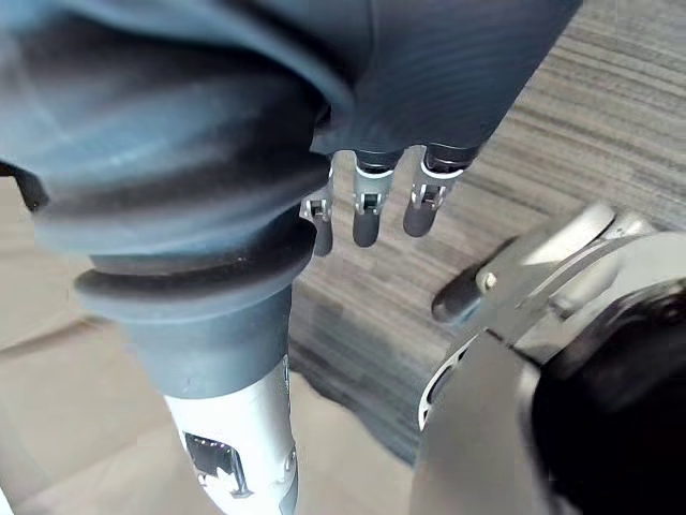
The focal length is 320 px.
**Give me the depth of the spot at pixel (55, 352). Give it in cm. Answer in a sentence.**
The camera is separated from the spot at pixel (55, 352) by 45 cm.

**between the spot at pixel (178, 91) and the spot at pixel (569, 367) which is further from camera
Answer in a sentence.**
Comparing the spot at pixel (178, 91) with the spot at pixel (569, 367), the object at greater depth is the spot at pixel (569, 367).

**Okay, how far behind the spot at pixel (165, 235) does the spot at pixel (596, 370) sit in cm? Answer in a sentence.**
With the spot at pixel (165, 235) set to zero depth, the spot at pixel (596, 370) sits at 3 cm.

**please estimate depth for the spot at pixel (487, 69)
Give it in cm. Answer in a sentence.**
The distance from the camera to the spot at pixel (487, 69) comes out to 7 cm.

